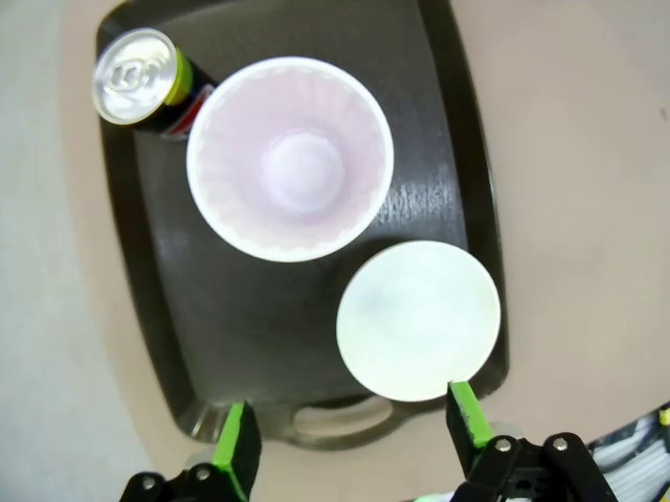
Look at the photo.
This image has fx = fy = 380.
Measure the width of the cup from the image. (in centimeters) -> 9.8 cm or so.
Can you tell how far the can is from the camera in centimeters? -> Looks like 15.8 cm.
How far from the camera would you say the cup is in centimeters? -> 27.4 cm.
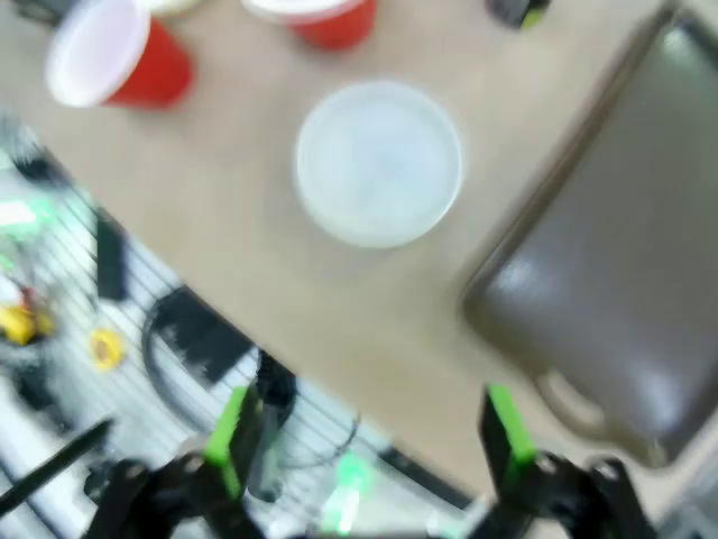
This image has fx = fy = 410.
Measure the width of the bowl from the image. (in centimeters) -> 13.3 cm or so.
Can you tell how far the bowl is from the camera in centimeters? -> Looks like 30.7 cm.
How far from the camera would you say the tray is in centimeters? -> 28.6 cm.
